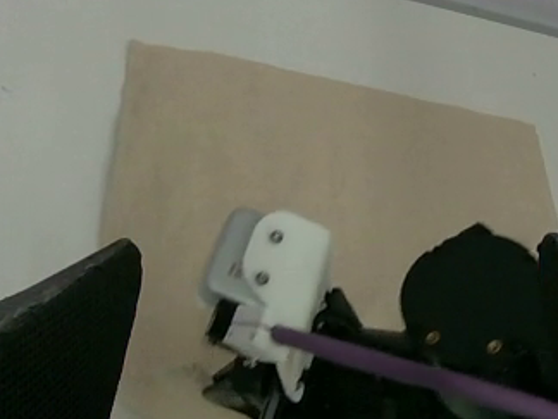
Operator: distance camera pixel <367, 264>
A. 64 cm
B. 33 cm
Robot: A.
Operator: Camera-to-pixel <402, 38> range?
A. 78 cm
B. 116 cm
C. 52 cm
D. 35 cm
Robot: A.
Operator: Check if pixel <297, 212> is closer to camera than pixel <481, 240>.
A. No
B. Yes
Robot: A.
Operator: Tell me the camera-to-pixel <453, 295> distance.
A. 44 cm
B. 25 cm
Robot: B.
